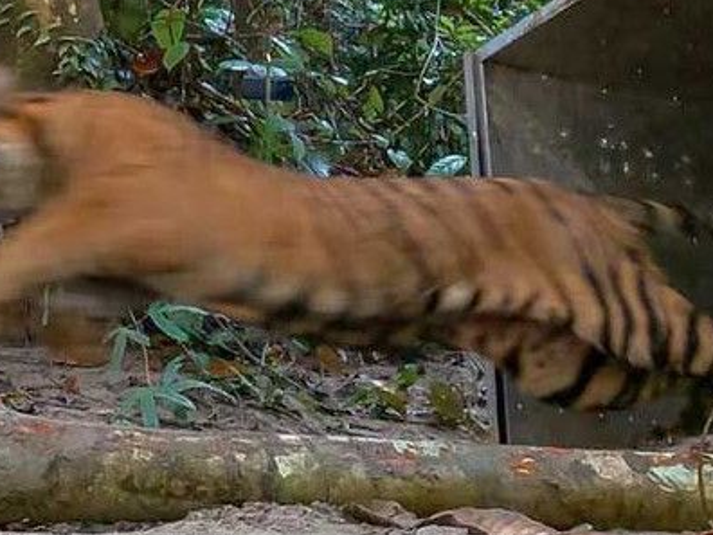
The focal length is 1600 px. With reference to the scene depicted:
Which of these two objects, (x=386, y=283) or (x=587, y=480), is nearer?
(x=587, y=480)

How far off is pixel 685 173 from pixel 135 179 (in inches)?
103

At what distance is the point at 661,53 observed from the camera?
5385 mm

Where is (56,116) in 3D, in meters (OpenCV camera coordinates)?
(-0.70, -0.35, 3.72)

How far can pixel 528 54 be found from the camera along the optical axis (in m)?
5.18

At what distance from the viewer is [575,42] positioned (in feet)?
17.1

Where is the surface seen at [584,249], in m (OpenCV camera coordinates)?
(0.61, -0.05, 4.32)

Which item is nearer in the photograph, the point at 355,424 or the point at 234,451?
the point at 234,451

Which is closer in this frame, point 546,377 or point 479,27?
point 546,377

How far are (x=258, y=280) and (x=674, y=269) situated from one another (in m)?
2.01

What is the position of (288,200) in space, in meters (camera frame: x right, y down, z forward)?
(-0.16, -0.15, 3.72)

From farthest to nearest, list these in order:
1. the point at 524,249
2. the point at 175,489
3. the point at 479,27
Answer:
the point at 479,27 > the point at 524,249 > the point at 175,489

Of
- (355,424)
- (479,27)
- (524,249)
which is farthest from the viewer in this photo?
(479,27)

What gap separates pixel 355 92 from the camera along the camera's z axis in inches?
263

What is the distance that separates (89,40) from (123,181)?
1.35m

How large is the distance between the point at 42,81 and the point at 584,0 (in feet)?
5.42

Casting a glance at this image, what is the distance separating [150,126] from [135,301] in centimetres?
40

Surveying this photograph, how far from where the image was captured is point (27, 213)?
3856mm

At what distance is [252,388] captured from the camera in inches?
194

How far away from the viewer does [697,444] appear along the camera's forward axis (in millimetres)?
3983

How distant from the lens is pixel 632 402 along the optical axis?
4706 mm

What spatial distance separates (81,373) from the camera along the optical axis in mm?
4895

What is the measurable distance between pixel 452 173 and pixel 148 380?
2.07 metres
